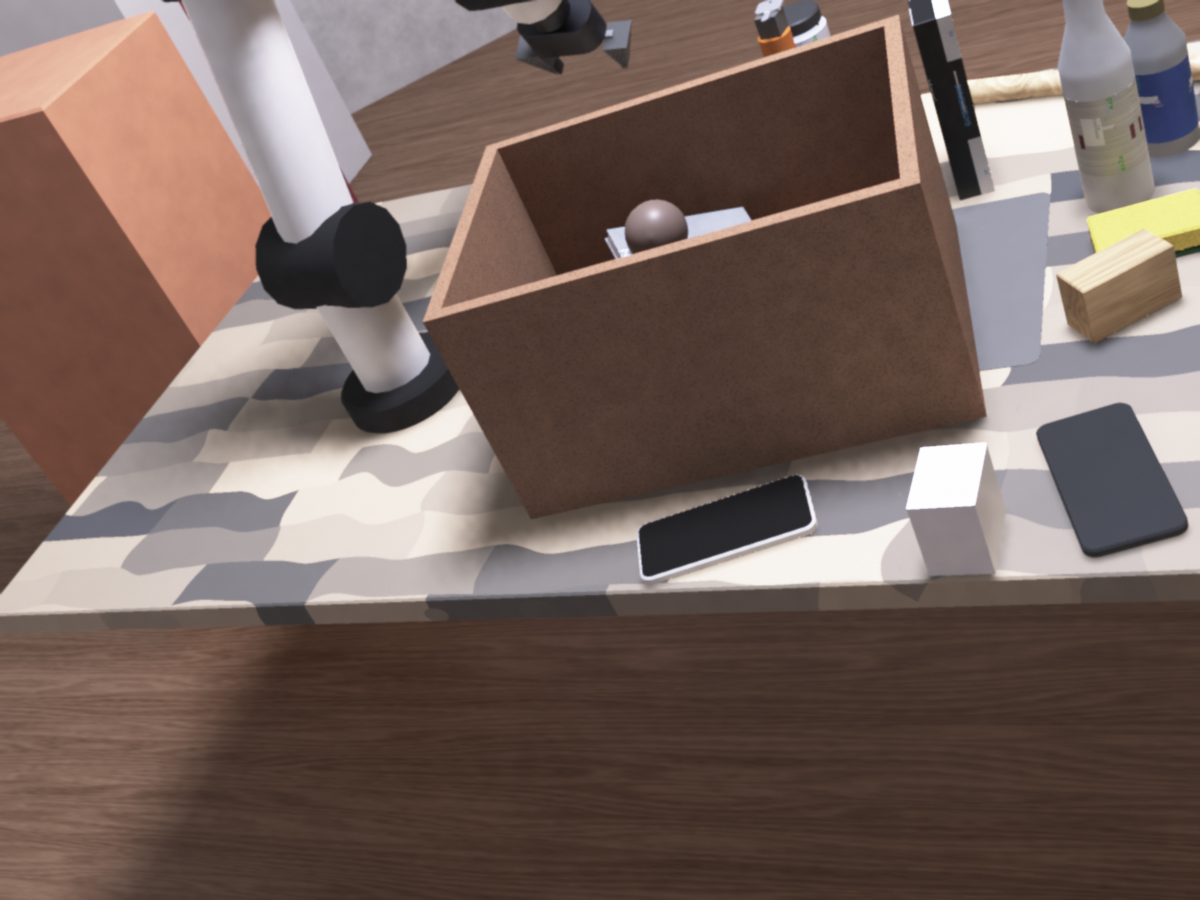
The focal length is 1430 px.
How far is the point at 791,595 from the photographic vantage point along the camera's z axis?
1086 millimetres

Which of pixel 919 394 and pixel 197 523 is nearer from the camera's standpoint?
pixel 919 394

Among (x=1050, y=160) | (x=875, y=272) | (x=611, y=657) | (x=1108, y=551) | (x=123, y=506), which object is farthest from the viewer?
(x=611, y=657)

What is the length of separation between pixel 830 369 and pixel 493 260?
335 millimetres

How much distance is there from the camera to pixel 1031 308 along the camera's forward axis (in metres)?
1.23

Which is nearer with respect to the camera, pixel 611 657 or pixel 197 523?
pixel 197 523

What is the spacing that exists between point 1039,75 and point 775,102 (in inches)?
13.95

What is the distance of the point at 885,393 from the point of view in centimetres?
113.9

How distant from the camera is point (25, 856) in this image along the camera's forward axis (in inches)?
85.94

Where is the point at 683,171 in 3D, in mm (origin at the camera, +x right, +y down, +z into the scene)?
(79, -263, 1354)

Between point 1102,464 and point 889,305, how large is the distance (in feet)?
0.64

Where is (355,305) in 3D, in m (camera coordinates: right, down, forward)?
(-0.238, -0.140, 1.393)

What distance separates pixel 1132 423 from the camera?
1062 mm

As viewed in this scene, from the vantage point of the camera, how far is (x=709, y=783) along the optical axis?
1.79 meters

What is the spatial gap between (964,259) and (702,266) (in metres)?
0.35

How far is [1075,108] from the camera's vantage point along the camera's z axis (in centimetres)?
124.0

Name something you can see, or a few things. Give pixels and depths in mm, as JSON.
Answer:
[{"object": "block", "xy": [957, 510], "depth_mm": 982}]

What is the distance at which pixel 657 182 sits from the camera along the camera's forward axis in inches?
53.70
